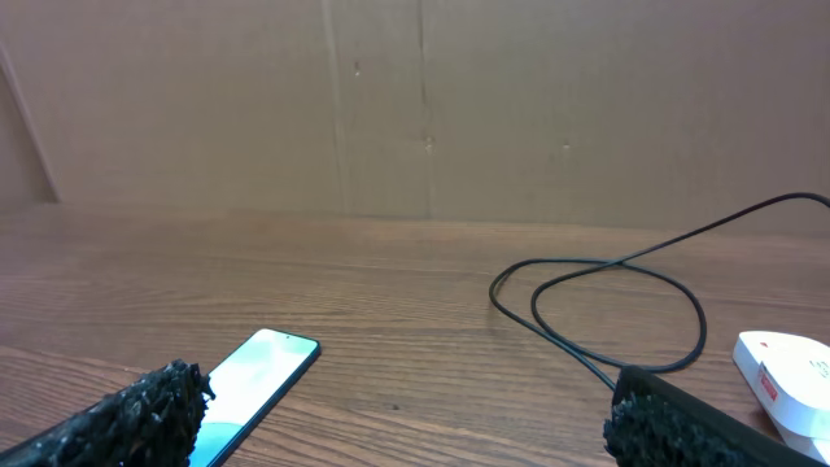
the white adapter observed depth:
32 cm
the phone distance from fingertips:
31 cm
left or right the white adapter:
right
